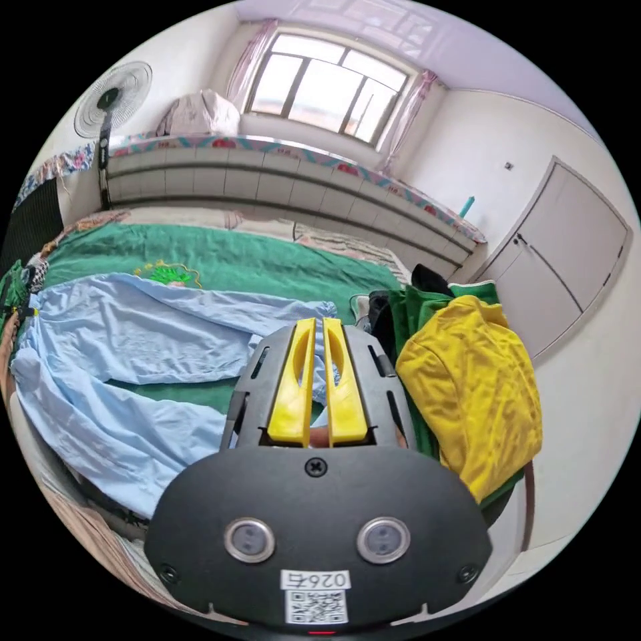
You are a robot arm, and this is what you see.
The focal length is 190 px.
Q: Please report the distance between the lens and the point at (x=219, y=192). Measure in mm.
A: About 1442 mm
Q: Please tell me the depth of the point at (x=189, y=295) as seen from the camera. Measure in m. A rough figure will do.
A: About 0.61 m
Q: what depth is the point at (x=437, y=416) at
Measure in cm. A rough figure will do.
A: About 27 cm
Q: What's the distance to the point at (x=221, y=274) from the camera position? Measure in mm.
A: About 733 mm
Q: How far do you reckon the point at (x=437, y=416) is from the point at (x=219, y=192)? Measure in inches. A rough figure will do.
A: About 90 in
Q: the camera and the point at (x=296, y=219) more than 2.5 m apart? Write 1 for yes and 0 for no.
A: 0
